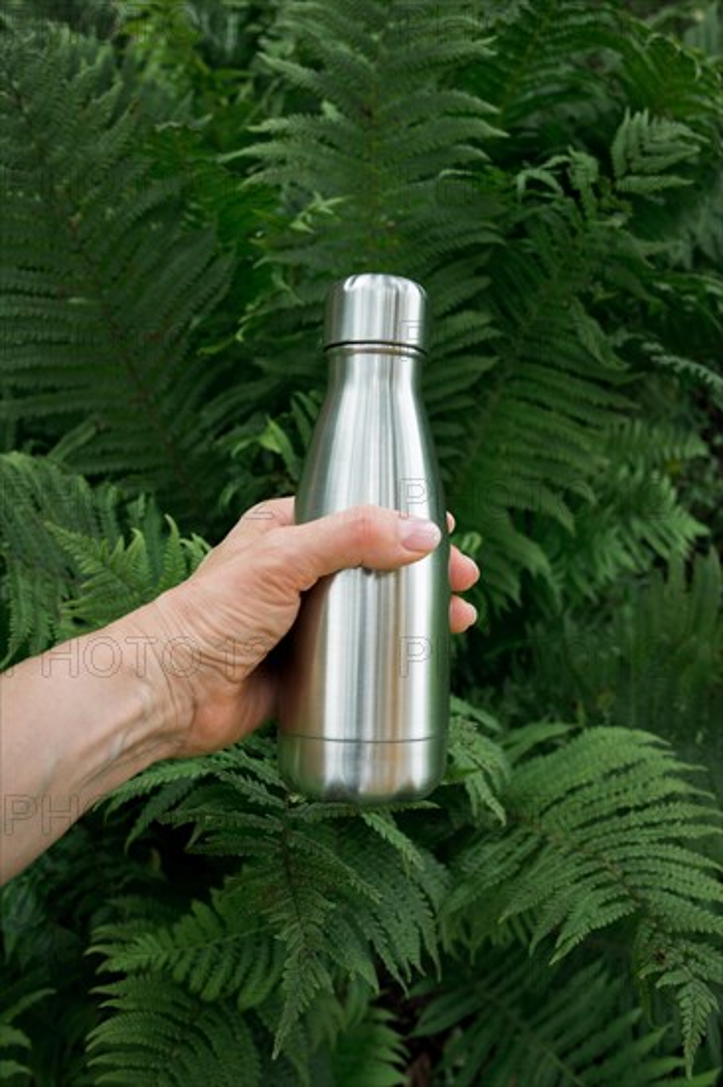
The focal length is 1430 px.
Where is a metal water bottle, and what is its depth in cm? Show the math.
Location: (370, 611)
Edges: (362, 801), (378, 275)
Size in the image = sqrt((378 - 362)**2 + (801 - 275)**2) = 526 px
True size ~ 22.6 cm
Depth = focal length * true size / size in the image = 1430 * 22.6 / 526 = 61.4 cm
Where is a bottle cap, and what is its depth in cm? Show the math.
Location: (376, 313)
Edges: (326, 311), (425, 313)
Size in the image = sqrt((425 - 326)**2 + (313 - 311)**2) = 99 px
True size ~ 4.2 cm
Depth = focal length * true size / size in the image = 1430 * 4.2 / 99 = 60.7 cm
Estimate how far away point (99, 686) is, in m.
0.63
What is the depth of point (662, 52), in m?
0.90
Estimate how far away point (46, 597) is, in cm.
80.1
